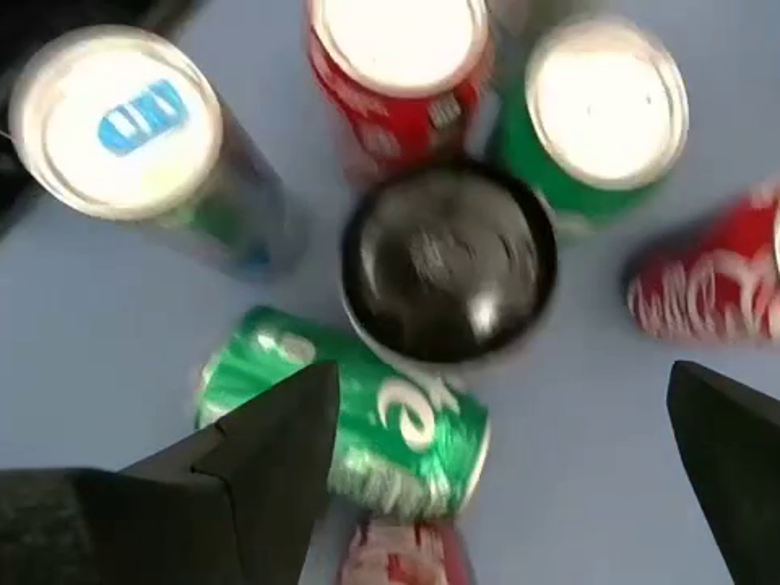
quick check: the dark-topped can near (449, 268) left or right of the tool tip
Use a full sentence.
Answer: The dark-topped can near (449, 268) lies to the gripper's left.
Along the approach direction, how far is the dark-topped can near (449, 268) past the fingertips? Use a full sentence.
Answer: The forward offset of the dark-topped can near (449, 268) from the gripper's fingertips along the approach axis is 2.1 cm.
